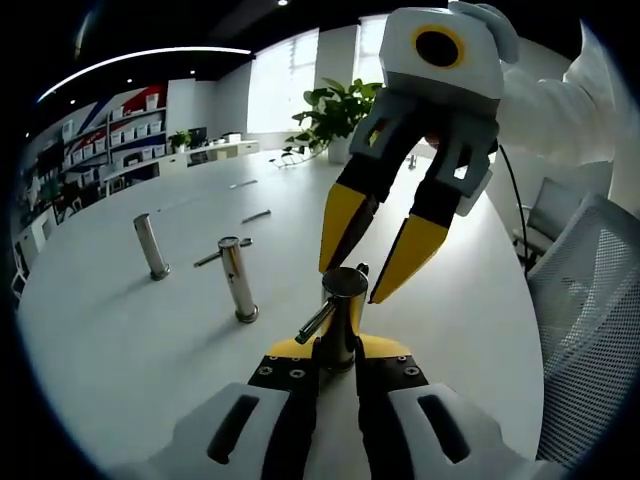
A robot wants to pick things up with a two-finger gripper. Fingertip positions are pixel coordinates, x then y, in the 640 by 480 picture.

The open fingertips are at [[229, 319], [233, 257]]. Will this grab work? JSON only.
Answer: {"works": true}

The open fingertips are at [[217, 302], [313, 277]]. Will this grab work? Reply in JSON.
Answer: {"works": false, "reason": "slips"}

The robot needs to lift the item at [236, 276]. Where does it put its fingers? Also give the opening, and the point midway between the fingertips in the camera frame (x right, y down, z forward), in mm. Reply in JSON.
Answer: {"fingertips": [[221, 265], [262, 300]], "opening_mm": 51, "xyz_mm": [-62, 24, 129]}

